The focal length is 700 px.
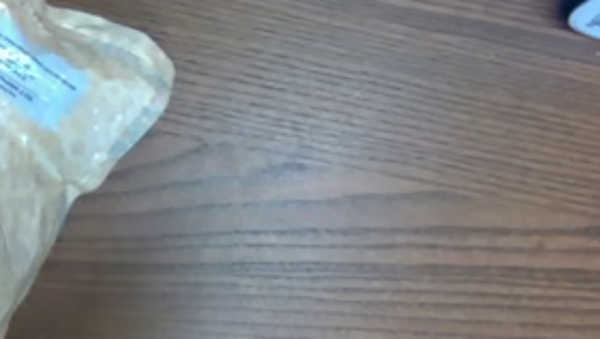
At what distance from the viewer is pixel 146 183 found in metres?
0.36

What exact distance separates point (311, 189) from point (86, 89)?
0.13 meters

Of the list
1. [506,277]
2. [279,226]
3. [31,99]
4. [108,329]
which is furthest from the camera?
[506,277]

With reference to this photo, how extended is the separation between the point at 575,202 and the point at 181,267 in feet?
0.73

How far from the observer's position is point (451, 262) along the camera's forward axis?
40.1 cm

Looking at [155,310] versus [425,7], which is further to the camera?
[425,7]

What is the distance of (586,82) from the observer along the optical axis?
424mm

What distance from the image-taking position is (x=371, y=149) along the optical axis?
39.3 centimetres

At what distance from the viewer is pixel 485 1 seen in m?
0.41

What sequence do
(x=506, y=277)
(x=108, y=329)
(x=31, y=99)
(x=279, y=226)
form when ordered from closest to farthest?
(x=31, y=99), (x=108, y=329), (x=279, y=226), (x=506, y=277)

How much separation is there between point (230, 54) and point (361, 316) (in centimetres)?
15.8

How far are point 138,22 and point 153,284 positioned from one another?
0.452 ft

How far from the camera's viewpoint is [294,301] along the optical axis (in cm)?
37.9

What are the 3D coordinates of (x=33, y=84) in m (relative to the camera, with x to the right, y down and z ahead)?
(-0.120, -0.039, 0.305)

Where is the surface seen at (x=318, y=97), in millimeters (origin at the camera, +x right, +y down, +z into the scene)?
(8, -37, 387)

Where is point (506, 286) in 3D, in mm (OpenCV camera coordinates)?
(112, 66, 409)

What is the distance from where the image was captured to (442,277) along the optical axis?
1.312 feet

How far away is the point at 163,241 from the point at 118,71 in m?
0.09

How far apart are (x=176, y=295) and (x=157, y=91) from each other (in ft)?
0.35

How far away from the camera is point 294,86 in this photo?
1.262ft

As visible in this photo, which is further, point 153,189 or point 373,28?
point 373,28

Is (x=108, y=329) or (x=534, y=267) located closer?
(x=108, y=329)

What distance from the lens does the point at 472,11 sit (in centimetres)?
41.0
